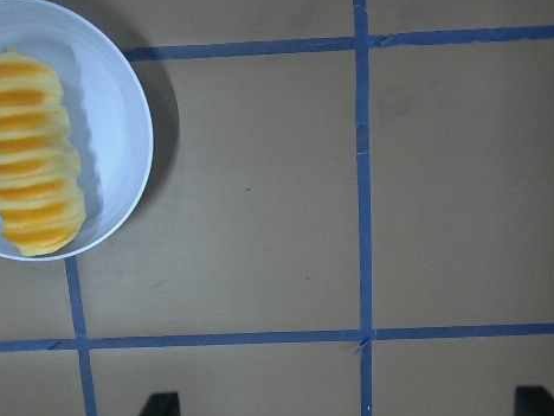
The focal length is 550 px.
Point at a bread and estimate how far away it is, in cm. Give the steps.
Pixel: (31, 155)
Edges: (9, 49), (48, 252)
Size in pixels = sqrt((48 - 9)^2 + (252 - 49)^2) = 207 px
True size ≈ 15.1 cm
Depth = focal length * true size / size in pixels = 550 * 15.1 / 207 = 40.1 cm
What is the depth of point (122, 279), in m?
0.463
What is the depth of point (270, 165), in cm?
43.9
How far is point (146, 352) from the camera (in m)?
0.476
